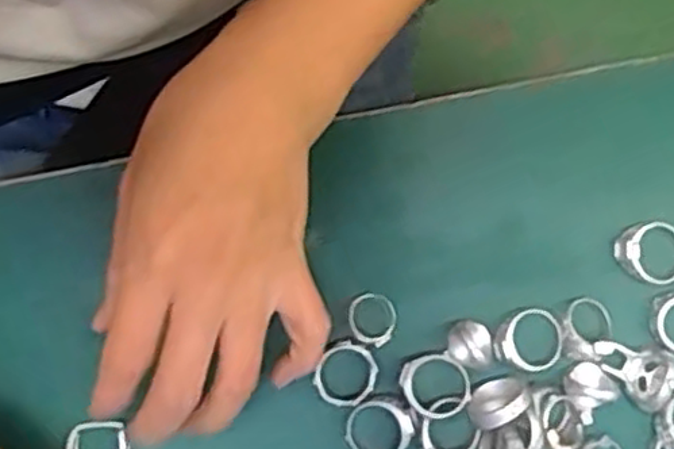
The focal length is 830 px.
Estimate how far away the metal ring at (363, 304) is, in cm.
33.2
